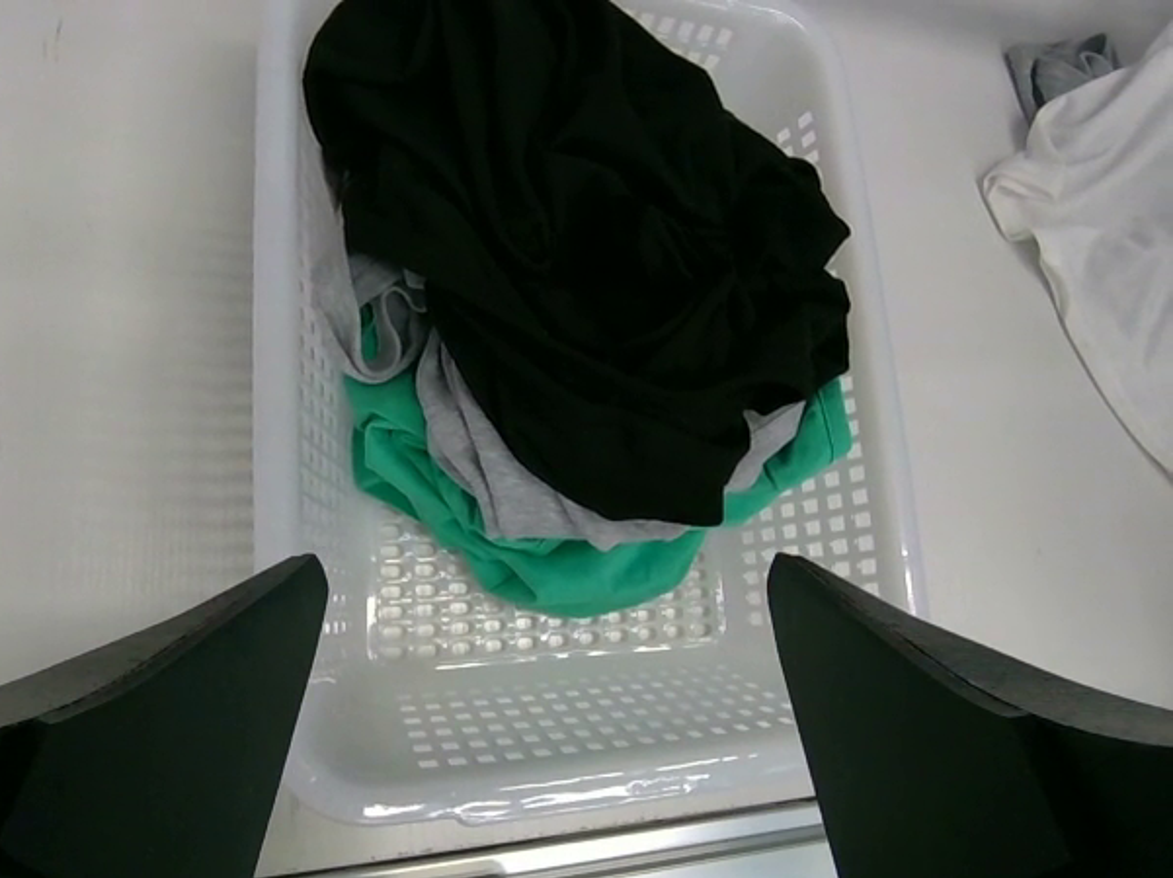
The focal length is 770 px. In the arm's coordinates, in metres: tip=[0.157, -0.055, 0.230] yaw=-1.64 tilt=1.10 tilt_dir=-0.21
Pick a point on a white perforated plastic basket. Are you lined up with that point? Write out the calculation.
White perforated plastic basket: at (467, 707)
Going straight down, the gripper lands at: (423, 606)
Offset right in the image ~ 0.017 m
Offset up in the image ~ -0.043 m
Image right, in the arm's axes = (cos(yaw), sin(yaw)) = (cos(-1.64), sin(-1.64)) = (-0.069, -0.998)
Image up, in the arm's axes = (-sin(yaw), cos(yaw)) = (0.998, -0.069)
Move = offset right * image right + offset up * image up = 0.017 * (-0.069, -0.998) + (-0.043) * (0.998, -0.069) = (-0.044, -0.014) m
Goal = tip + move = (0.157, -0.055) + (-0.044, -0.014) = (0.113, -0.069) m
Length of the move = sqrt((-0.044)**2 + (-0.014)**2) = 0.046 m
Lined up (within 0.02 m)? 0.046 >= 0.02, so no
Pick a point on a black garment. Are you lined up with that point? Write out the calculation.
Black garment: at (619, 252)
Going straight down, the gripper lands at: (423, 606)
Offset right in the image ~ 0.055 m
Offset up in the image ~ 0.127 m
Image right, in the arm's axes = (cos(yaw), sin(yaw)) = (cos(-1.64), sin(-1.64)) = (-0.069, -0.998)
Image up, in the arm's axes = (-sin(yaw), cos(yaw)) = (0.998, -0.069)
Move = offset right * image right + offset up * image up = 0.055 * (-0.069, -0.998) + 0.127 * (0.998, -0.069) = (0.123, -0.064) m
Goal = tip + move = (0.157, -0.055) + (0.123, -0.064) = (0.280, -0.119) m
Length of the move = sqrt(0.123**2 + (-0.064)**2) = 0.139 m
Lined up (within 0.02 m)? 0.139 >= 0.02, so no
